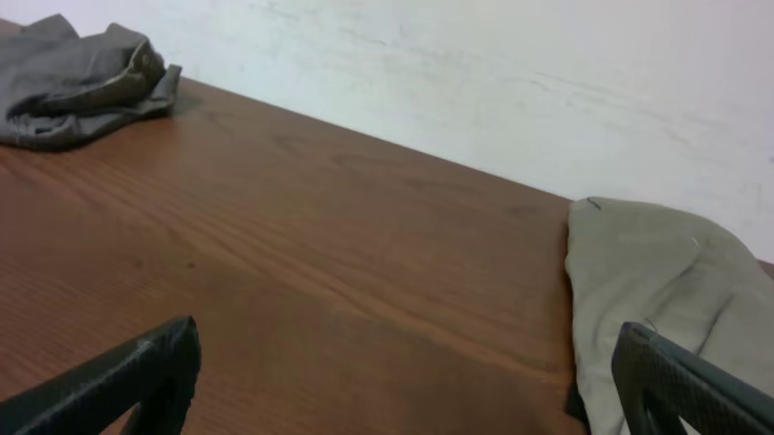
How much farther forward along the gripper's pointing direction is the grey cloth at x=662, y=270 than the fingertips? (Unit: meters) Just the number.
0.263
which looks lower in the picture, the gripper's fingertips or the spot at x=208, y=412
the spot at x=208, y=412
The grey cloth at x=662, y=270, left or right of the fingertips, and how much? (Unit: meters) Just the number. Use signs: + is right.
0.242
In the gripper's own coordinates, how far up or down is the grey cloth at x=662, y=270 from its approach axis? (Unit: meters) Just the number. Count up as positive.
-0.155
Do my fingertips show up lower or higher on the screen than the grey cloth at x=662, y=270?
lower
